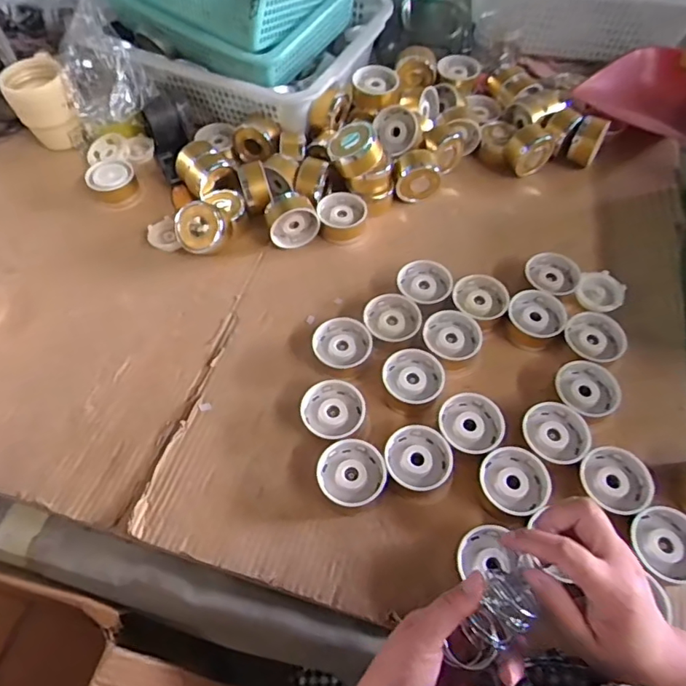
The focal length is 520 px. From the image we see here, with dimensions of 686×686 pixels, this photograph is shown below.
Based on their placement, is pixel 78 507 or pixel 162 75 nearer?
pixel 78 507

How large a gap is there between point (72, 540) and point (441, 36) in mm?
856

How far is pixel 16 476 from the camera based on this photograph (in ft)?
1.767

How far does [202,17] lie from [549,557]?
737 millimetres

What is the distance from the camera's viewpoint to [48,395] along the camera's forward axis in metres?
0.594

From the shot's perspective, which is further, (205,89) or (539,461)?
(205,89)

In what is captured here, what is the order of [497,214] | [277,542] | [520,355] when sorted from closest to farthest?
1. [277,542]
2. [520,355]
3. [497,214]

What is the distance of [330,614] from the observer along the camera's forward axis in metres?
0.483

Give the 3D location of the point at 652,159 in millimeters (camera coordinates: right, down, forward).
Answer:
(368, -217, 621)

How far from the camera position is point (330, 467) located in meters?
0.529

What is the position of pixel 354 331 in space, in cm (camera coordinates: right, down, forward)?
(1.3, -1.3, 60.7)

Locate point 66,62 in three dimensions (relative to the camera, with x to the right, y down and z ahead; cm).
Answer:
(-39.0, -39.5, 73.9)

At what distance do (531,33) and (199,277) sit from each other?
1.093 meters

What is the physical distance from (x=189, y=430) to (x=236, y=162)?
419 mm

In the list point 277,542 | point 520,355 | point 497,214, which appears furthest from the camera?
point 497,214

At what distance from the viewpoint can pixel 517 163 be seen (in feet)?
2.301

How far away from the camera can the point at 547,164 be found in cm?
69.3

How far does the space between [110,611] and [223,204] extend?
0.491m

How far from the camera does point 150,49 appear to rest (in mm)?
785

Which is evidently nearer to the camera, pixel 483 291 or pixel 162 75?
pixel 483 291

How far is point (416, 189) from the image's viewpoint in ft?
2.298

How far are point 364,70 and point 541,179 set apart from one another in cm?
28.9

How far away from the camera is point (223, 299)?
26.07 inches
